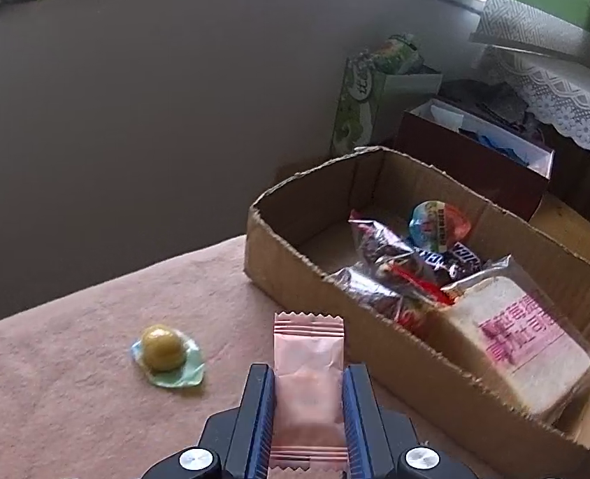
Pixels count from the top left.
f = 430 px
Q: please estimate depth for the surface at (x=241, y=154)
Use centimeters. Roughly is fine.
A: The depth is 86 cm.
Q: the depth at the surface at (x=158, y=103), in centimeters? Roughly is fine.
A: About 68 cm.
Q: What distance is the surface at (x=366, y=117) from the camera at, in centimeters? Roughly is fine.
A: Roughly 88 cm.
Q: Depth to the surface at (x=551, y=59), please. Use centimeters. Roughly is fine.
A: The camera is 119 cm from the surface at (x=551, y=59).
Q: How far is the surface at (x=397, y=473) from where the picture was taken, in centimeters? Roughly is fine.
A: The surface at (x=397, y=473) sits about 7 cm away.
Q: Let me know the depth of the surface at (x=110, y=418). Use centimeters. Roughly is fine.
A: Maybe 22 cm.
